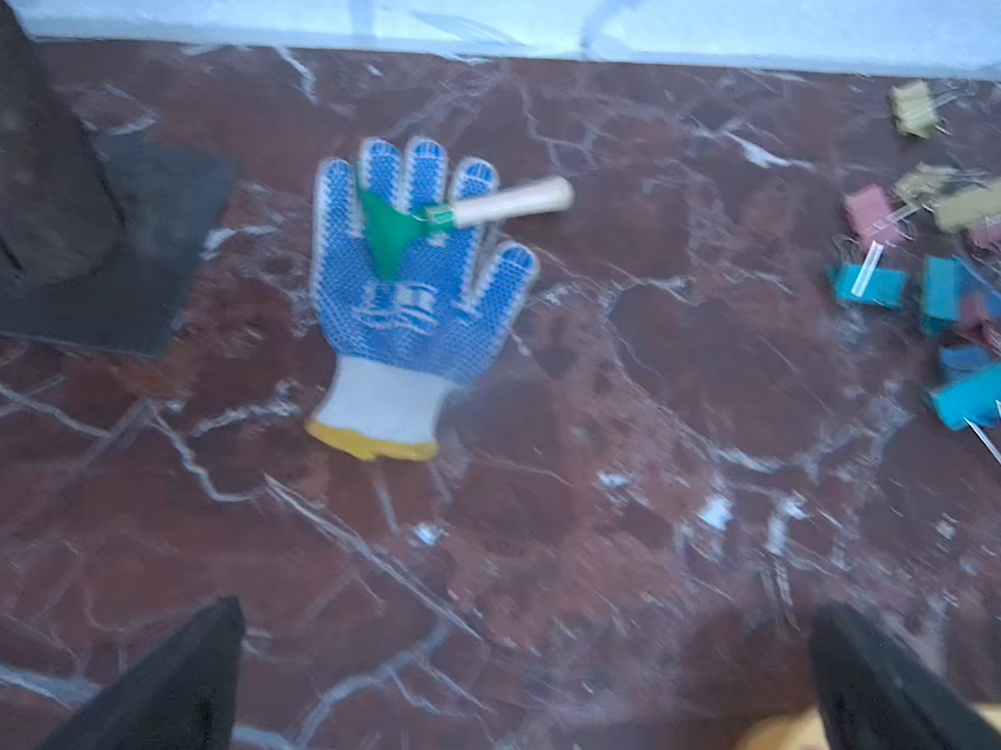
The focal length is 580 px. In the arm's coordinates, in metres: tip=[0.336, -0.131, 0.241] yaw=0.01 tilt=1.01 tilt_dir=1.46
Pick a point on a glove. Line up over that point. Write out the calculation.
Glove: pixel (417, 332)
Spot straight below the gripper: (435, 657)
Error right in the image ~ -0.024 m
Error up in the image ~ 0.164 m
Image right, in the arm's axes = (cos(yaw), sin(yaw)) = (cos(0.01), sin(0.01)) = (1.000, 0.010)
Image up, in the arm's axes = (-sin(yaw), cos(yaw)) = (-0.010, 1.000)
Move = error right * image right + error up * image up = -0.024 * (1.000, 0.010) + 0.164 * (-0.010, 1.000) = (-0.026, 0.164) m
New position = tip + move = (0.336, -0.131) + (-0.026, 0.164) = (0.310, 0.033) m
Distance to move = sqrt((-0.026)**2 + 0.164**2) = 0.166 m
Already lined up (within 0.02 m)? 0.166 >= 0.02, so no
